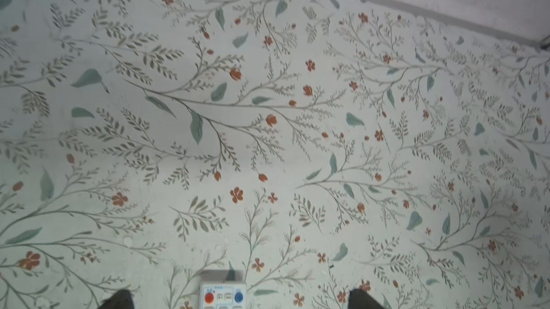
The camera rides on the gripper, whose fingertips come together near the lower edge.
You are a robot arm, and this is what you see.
from the fingertips, is the remote control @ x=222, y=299 under 20 centimetres away
[A] Yes
[B] No
Answer: A
